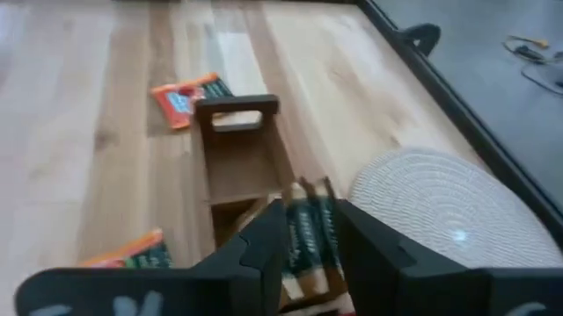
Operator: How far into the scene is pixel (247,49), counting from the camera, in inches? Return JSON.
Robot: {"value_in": 15.0}
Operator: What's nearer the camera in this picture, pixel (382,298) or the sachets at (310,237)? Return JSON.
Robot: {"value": "pixel (382,298)"}
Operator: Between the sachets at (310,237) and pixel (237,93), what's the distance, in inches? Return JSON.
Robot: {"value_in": 8.5}
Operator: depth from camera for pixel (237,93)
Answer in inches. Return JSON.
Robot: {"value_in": 12.8}
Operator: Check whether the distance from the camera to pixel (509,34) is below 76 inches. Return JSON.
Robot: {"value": false}
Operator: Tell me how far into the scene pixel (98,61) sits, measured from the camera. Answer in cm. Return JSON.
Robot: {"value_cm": 32.0}
